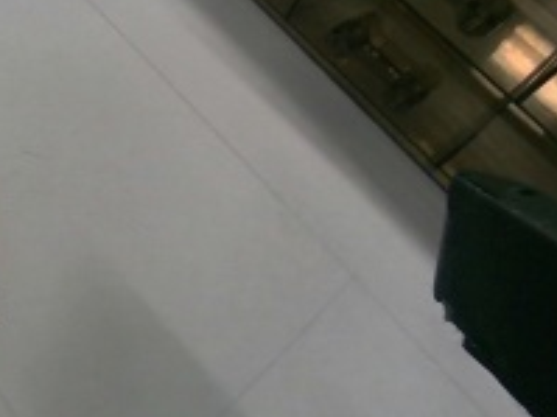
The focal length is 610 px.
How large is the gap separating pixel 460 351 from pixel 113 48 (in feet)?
0.429

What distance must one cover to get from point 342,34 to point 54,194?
10.6 cm

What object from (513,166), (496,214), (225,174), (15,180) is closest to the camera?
(496,214)

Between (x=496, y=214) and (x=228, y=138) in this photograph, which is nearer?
(x=496, y=214)

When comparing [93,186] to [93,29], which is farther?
[93,29]

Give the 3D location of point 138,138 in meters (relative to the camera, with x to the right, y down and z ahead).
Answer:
(-0.039, -0.019, 0.165)

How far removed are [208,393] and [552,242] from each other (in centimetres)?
8.4

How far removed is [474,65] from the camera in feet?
0.611

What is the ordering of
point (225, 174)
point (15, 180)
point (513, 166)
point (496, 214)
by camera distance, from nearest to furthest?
point (496, 214)
point (15, 180)
point (225, 174)
point (513, 166)

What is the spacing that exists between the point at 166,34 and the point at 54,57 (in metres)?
0.040

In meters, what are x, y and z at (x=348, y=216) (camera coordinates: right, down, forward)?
(0.020, 0.002, 0.187)

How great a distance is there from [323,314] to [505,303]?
7.8 cm

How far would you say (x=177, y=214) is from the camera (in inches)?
6.26

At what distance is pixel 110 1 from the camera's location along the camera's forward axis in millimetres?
186

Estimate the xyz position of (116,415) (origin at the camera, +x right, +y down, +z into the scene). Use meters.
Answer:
(-0.034, 0.044, 0.127)

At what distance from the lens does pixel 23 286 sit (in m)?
0.130

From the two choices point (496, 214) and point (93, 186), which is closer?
point (496, 214)

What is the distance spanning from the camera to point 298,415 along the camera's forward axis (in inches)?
5.84

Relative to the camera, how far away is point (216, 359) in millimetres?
145

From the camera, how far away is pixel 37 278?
5.21 inches

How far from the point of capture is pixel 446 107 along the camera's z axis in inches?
7.77

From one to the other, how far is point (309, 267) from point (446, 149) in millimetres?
65

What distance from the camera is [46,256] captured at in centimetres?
13.6
